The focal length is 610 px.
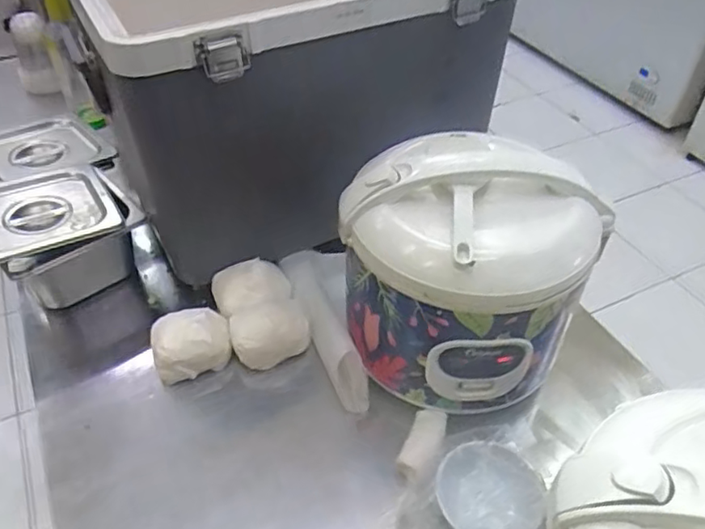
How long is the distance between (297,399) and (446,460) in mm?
205

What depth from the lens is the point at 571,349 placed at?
0.757 m

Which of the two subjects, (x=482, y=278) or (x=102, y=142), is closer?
(x=482, y=278)

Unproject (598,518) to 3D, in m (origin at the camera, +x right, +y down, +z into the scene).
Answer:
(0.151, 0.156, 0.375)

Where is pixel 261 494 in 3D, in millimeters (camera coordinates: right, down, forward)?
(-94, 237, 627)

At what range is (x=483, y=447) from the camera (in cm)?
58.1

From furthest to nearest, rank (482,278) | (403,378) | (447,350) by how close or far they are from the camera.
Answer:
(403,378), (447,350), (482,278)

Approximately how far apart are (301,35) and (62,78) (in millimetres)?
676

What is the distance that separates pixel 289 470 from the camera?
650mm

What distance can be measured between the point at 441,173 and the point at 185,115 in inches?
11.46

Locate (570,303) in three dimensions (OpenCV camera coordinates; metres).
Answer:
(0.206, 0.037, 0.576)

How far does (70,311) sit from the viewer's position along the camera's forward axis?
31.09 inches

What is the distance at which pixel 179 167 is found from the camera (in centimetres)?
75.3

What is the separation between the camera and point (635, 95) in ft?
8.263

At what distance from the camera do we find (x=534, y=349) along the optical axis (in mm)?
600

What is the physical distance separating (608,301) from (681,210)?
18.56 inches

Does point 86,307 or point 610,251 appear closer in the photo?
point 86,307

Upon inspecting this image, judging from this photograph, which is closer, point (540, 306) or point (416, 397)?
point (540, 306)

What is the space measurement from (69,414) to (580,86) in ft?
8.024

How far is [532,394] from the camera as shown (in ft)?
2.182

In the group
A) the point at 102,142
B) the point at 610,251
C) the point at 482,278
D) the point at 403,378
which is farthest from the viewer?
the point at 610,251

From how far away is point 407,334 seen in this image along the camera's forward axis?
603 millimetres
